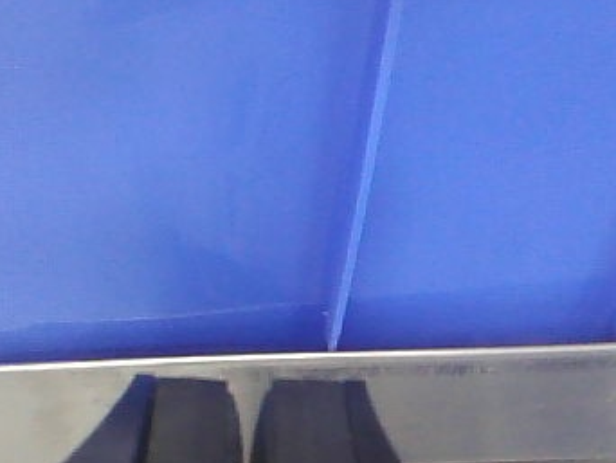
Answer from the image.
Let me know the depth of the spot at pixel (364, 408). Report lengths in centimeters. about 11.1 cm
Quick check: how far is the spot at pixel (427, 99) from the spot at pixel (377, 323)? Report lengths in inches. about 3.2 in
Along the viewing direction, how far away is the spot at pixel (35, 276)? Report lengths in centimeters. about 23.9 cm
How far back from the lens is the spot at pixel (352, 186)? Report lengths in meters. about 0.234 m
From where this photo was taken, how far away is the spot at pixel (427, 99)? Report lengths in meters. about 0.220 m
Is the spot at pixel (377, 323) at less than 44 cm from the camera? yes
